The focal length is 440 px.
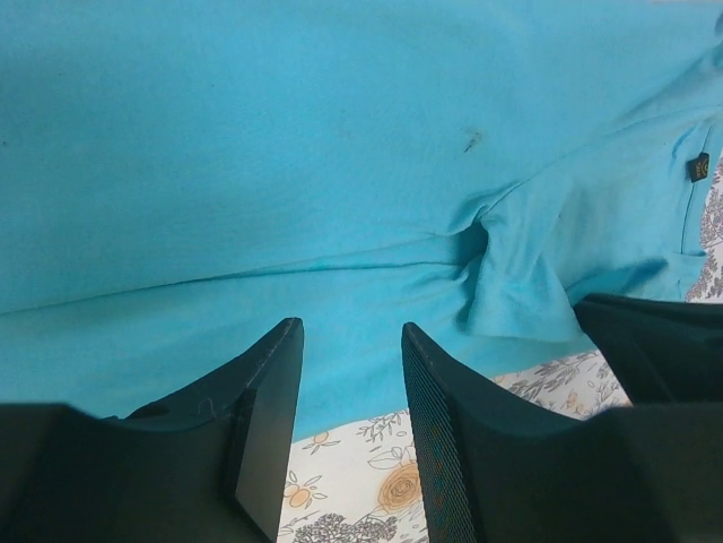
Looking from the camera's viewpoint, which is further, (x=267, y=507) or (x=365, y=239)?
(x=365, y=239)

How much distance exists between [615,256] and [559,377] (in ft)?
0.324

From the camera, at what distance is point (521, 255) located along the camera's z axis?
24.1 cm

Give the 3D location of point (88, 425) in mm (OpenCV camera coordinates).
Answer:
(-22, 13, 37)

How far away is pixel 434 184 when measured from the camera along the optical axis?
0.720 ft

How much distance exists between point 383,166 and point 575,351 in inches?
8.98

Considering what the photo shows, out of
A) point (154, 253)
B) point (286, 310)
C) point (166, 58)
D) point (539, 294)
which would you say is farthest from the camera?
point (539, 294)

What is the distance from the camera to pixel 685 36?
0.884 feet

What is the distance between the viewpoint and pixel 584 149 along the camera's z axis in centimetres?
26.0

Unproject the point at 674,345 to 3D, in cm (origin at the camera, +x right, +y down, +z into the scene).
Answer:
(16.5, 3.6, 22.4)

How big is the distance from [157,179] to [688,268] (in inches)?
16.10

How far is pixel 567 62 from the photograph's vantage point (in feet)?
0.768

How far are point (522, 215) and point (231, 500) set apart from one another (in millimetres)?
207

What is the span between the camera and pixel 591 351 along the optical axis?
0.345m

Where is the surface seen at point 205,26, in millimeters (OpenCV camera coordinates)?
(-52, -87, 154)

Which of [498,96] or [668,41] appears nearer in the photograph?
[498,96]

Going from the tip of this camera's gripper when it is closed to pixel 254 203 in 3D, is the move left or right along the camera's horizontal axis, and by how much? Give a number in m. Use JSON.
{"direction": "left", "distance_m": 0.039}

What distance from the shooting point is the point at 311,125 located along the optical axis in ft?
0.601

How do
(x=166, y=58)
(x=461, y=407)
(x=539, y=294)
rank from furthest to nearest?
(x=539, y=294)
(x=166, y=58)
(x=461, y=407)

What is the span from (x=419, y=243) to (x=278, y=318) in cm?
8.0

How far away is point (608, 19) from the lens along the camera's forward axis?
237 millimetres

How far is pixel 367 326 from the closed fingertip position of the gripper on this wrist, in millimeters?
83

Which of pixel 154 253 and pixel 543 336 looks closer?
pixel 154 253

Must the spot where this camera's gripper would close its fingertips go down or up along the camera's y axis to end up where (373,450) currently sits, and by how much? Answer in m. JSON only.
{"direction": "down", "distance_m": 0.089}

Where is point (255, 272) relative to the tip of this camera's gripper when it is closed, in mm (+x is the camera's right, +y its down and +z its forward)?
(-41, -20, 45)

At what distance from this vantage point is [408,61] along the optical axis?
193 millimetres

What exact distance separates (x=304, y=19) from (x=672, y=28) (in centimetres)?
23.5
